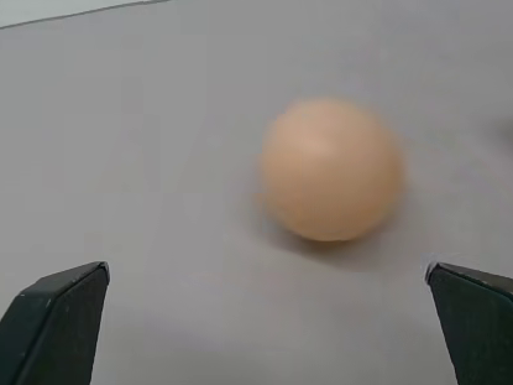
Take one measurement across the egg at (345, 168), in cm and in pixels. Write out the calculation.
Actual size ≈ 4.0 cm
Endpoints: (261, 174), (403, 165)
Size in the image = √((403 - 261)² + (174 - 165)²) = 142 px
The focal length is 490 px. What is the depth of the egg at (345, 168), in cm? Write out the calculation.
Distance = focal length × actual size / size in the image = 490 × 4.0 / 142 = 13.8 cm
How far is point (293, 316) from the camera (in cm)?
13.3
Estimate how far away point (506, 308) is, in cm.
7.7
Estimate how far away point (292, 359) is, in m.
0.123
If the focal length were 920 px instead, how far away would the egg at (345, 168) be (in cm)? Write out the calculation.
Distance = focal length × actual size / size in the image = 920 × 4.0 / 142 = 25.9 cm
